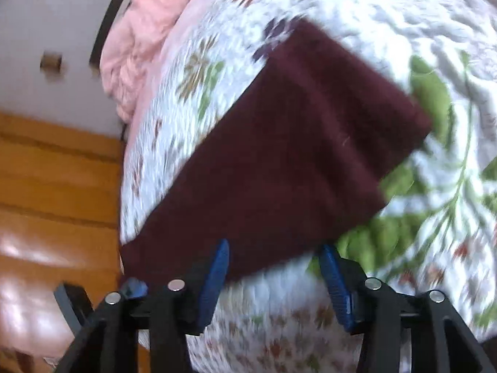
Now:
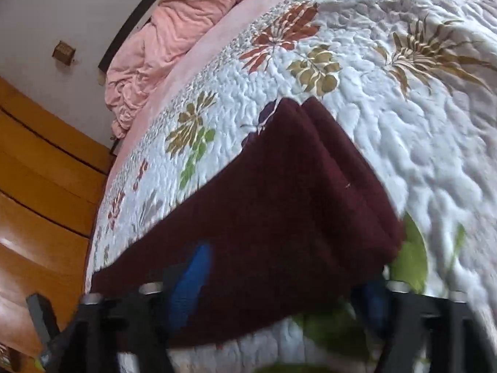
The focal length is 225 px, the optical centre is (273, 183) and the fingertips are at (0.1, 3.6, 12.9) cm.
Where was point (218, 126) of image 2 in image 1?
[226, 55]
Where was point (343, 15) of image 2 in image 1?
out of view
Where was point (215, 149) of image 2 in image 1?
[227, 74]
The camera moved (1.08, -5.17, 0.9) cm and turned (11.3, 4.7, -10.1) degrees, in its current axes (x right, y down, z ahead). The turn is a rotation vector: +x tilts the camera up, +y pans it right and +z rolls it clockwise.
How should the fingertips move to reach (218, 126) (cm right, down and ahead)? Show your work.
Same point in image 1: (226, 55)
Lens distortion: too large to triangulate
Depth by eye ~ 27.1 cm
Right of the camera ~ -6.9 cm
Down from the camera ~ -7.2 cm
From the fingertips = (right, down, depth) - fingertips = (-6.9, -7.2, 27.1) - (0.1, 3.6, 12.9) = (-7.0, -10.8, 14.2) cm
Between the fingers? no
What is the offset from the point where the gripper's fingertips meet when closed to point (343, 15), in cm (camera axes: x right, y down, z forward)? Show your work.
Same point in image 1: out of view, so can't triangulate
Depth by eye ~ 19.8 cm
Right of the camera ~ 8.1 cm
Down from the camera ~ -19.5 cm
From the fingertips = (right, down, depth) - fingertips = (8.1, -19.5, 19.8) - (0.1, 3.6, 12.9) = (8.0, -23.1, 6.9) cm
Between the fingers? no
